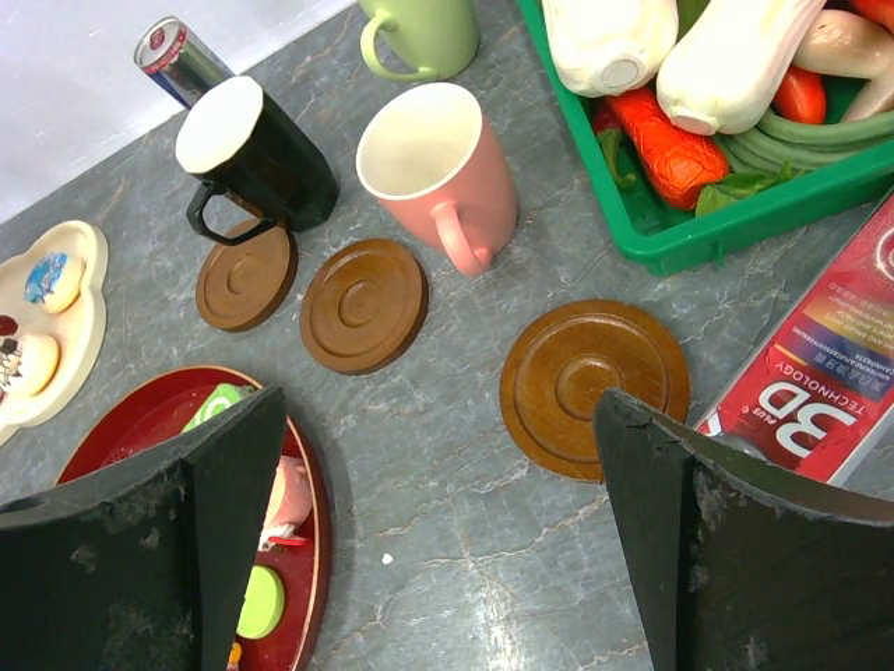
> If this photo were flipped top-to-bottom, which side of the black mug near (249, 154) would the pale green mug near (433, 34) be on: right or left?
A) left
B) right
B) right
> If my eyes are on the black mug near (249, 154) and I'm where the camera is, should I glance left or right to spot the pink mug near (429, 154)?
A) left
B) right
B) right
